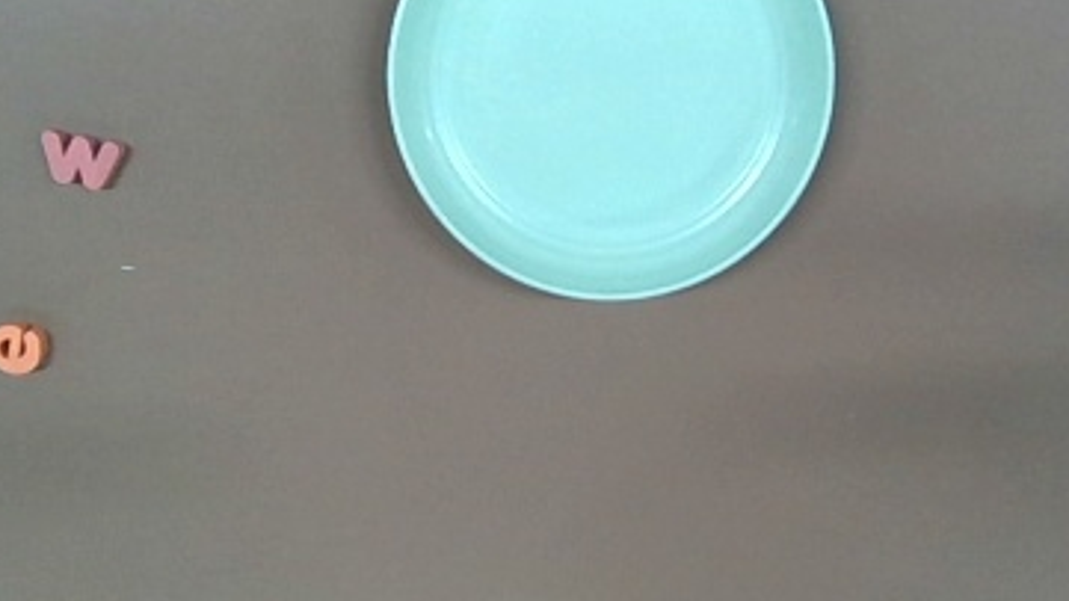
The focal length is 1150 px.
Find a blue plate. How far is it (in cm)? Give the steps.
Location: (611, 31)
Endpoints: (389, 74), (833, 74)
Size in the image = 833 - 389 = 444 px
True size ≈ 19.7 cm
Depth = focal length · true size / size in the image = 1150 · 19.7 / 444 = 51.0 cm
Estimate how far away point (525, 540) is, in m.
0.594
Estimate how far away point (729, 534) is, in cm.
59.5
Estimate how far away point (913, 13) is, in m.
0.527
